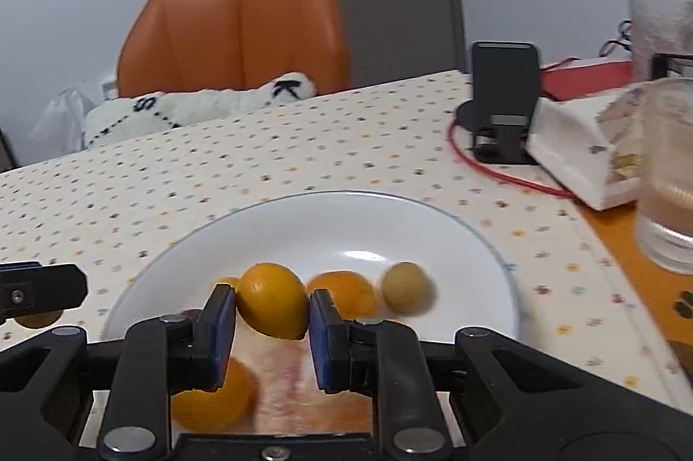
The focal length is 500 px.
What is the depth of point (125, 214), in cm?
43.0
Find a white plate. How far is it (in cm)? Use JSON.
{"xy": [318, 231], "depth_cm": 30.6}
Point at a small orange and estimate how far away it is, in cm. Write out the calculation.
Pixel: (351, 293)
Opposite edges: (321, 274), (373, 313)
Span in pixels = sqrt((373 - 321)^2 + (313 - 274)^2) = 65 px
Real span: about 3.3 cm
Distance = focal length * real span / span in pixels = 500 * 3.3 / 65 = 25.4 cm
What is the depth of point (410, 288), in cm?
24.5
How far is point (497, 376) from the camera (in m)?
0.071
